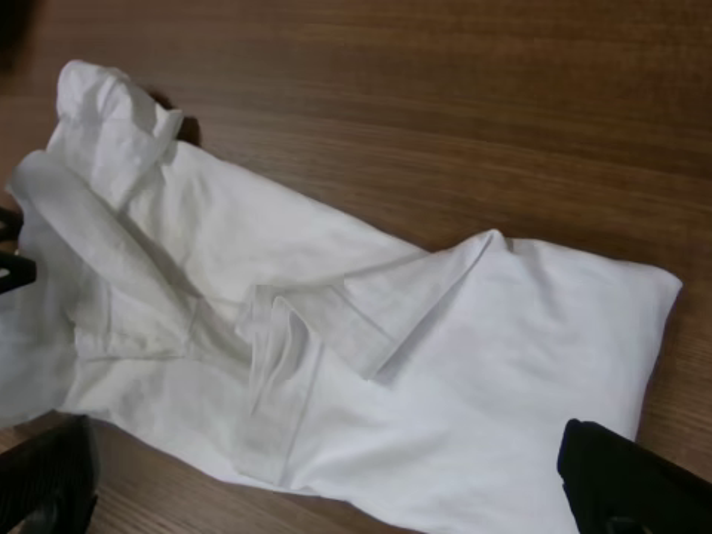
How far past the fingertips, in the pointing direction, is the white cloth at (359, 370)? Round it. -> About 13 centimeters, forward only.
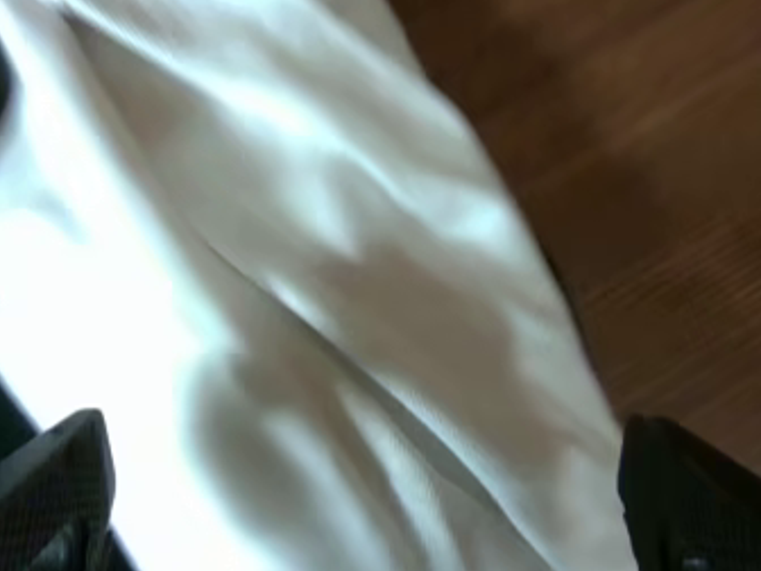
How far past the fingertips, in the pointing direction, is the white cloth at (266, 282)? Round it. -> About 3 centimeters, forward only.
